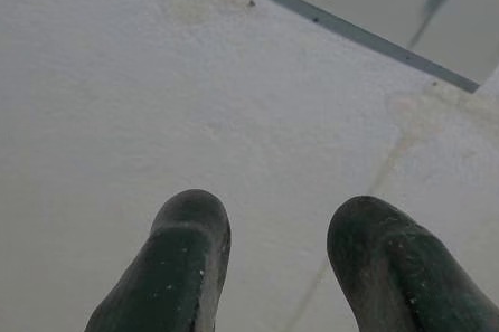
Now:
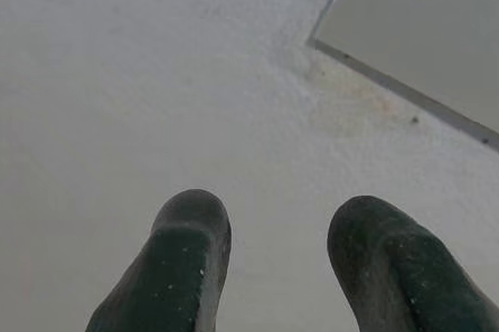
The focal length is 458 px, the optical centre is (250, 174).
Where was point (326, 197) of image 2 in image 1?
[190, 83]
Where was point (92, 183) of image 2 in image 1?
out of view
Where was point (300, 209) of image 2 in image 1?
[170, 97]
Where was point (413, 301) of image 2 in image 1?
on the gripper
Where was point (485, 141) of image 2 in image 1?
[315, 20]
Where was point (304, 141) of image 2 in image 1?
[162, 29]
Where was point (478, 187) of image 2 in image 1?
[319, 65]
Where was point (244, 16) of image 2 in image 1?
out of view
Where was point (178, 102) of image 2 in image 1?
out of view
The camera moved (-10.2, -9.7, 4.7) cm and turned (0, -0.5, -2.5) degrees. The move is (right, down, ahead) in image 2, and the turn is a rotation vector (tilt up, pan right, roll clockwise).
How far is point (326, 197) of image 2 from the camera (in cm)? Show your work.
Same point in image 1: (190, 83)
Lens distortion: small
Corrected for the turn = (190, 83) rotated by (0, 0.5, 2.5) degrees = (198, 81)
Disparity in x = 198 - 326 = -128 px
Pixels from centre = 198 - 250 = -52 px
Depth = (focal length * move right - pixels from centre * move ahead) / disparity = (458 * (-10.2) - (-52) * 4.7) / (-128) = (-4671.6 - (-244.4)) / (-128) = -4427.2 / (-128) = 34.6 cm
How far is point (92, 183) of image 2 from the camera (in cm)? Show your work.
Same point in image 1: out of view, so can't triangulate
Depth by eye ≈ 35.3 cm
